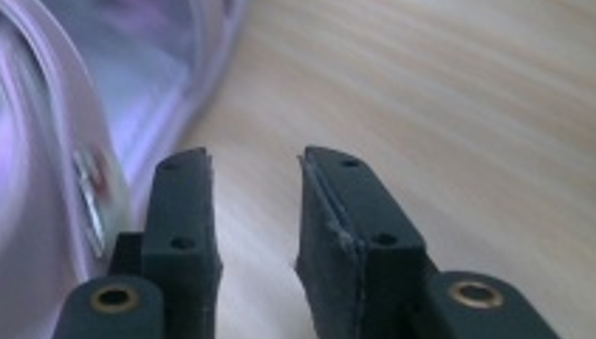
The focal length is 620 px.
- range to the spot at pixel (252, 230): 140 mm
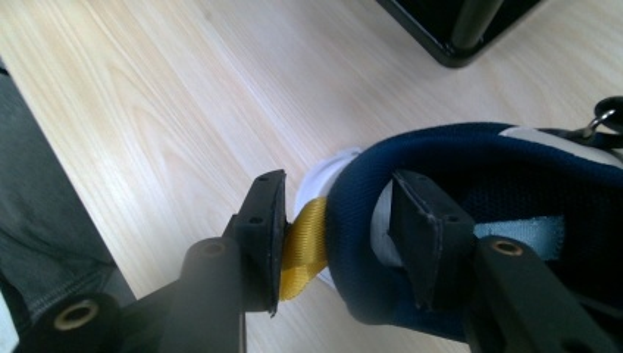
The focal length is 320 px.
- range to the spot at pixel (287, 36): 206 mm
